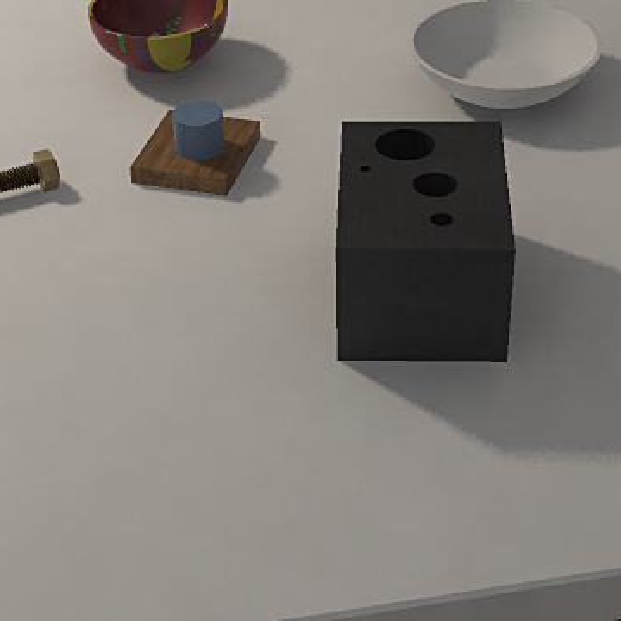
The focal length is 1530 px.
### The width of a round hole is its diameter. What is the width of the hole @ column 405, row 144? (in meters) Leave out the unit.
0.028

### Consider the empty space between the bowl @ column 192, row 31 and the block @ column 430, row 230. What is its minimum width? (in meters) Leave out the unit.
0.164

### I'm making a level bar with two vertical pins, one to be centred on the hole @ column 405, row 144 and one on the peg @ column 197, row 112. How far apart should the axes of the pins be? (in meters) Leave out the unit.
0.134

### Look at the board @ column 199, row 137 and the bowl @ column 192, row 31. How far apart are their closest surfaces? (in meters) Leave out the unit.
0.039

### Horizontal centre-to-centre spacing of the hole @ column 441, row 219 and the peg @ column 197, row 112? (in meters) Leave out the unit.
0.188

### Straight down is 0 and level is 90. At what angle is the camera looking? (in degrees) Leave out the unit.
52

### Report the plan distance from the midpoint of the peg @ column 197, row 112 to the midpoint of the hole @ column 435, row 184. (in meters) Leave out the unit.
0.166

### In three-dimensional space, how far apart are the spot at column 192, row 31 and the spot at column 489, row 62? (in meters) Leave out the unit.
0.173

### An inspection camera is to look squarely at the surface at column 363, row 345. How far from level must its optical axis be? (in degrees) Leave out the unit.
0

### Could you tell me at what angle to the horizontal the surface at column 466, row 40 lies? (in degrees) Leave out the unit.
43

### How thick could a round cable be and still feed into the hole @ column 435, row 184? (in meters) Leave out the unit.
0.020

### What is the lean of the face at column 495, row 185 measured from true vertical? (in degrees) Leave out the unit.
90

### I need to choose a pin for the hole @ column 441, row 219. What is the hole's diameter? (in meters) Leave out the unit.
0.010

